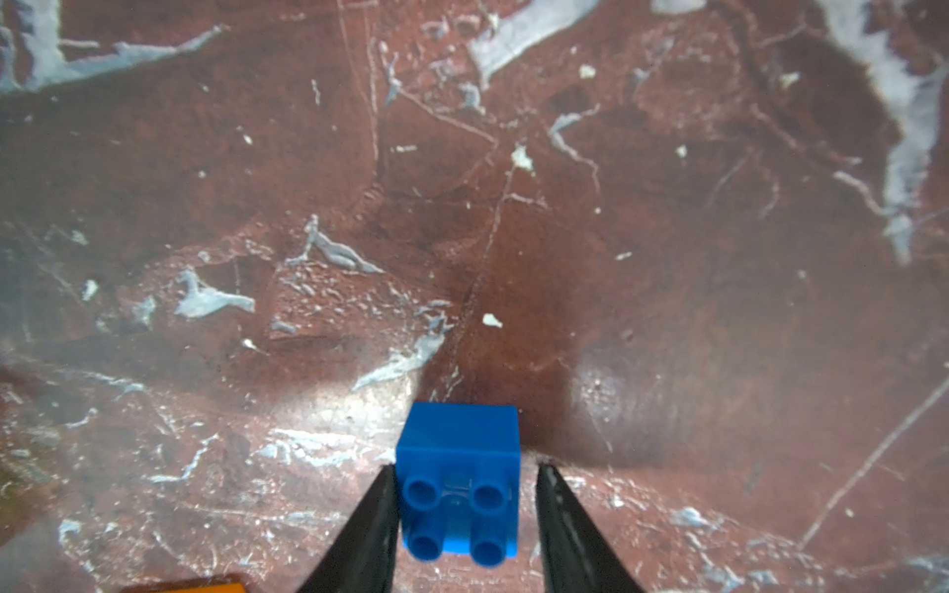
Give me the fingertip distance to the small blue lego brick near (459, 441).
0.7 inches

